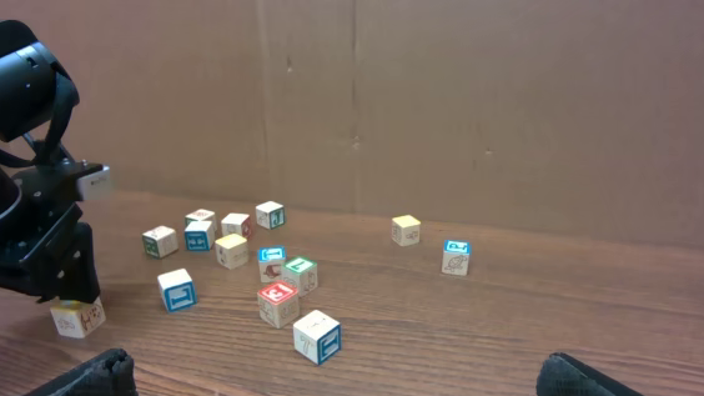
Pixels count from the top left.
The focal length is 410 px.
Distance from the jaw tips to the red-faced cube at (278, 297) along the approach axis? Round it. 0.26 metres
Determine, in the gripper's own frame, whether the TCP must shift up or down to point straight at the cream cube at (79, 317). down
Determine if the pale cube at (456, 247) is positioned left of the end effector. no
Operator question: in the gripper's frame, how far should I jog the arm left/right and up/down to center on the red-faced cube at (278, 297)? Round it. left 0.07 metres, then down 0.16 metres
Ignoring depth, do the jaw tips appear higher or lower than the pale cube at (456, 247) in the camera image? lower
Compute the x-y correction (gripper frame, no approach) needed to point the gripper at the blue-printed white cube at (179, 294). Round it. left 0.18 metres, then down 0.17 metres
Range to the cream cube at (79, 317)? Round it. 0.38 metres
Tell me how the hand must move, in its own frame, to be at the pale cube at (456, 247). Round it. right 0.13 metres, then down 0.15 metres, then forward 0.35 metres
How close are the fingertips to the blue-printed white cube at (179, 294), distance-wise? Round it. 0.37 metres
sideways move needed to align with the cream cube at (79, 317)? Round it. left 0.25 metres
